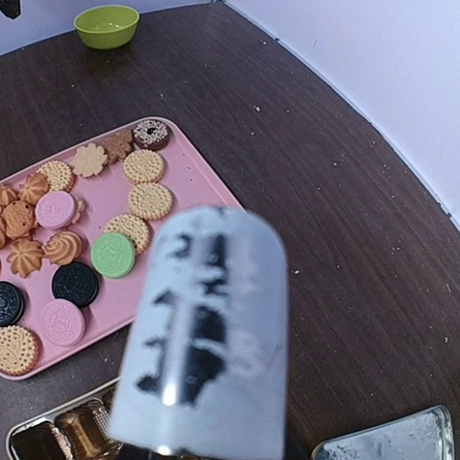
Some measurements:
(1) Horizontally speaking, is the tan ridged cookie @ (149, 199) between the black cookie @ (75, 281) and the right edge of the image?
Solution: Yes.
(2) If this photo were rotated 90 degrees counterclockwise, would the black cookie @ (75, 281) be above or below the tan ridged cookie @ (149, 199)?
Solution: Below.
